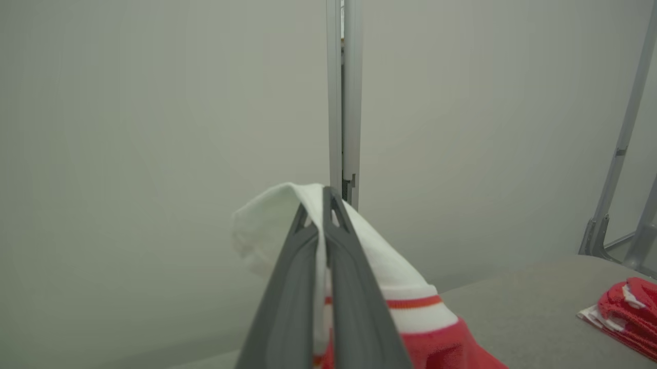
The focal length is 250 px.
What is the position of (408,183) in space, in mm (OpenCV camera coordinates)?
(206, 18, 640)

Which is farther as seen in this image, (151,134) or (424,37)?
(424,37)

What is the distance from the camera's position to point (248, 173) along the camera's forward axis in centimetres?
51.0

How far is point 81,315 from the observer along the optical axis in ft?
1.598

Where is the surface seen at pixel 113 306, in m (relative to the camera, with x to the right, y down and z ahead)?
(-0.448, 0.272, 0.502)

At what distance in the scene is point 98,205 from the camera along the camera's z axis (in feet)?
1.456

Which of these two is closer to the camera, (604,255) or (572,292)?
(572,292)

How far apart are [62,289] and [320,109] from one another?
2.059 feet

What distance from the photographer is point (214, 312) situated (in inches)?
22.56

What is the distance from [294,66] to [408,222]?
18.93 inches

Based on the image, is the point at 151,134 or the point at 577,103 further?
the point at 577,103

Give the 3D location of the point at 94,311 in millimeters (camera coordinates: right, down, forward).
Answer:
(-484, 282, 493)

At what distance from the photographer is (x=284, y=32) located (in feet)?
1.506

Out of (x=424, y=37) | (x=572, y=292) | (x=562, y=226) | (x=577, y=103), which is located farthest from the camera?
(x=562, y=226)

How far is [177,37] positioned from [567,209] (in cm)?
123.9

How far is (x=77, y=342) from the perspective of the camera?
0.498 m

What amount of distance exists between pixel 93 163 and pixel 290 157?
0.348m

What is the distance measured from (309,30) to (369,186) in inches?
14.20

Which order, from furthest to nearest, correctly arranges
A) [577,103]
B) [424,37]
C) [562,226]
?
[562,226], [577,103], [424,37]

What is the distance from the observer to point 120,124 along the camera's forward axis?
16.57 inches

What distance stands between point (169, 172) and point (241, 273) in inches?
10.60

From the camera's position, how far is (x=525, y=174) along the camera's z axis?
0.749 meters

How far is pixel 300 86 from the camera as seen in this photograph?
0.494 metres
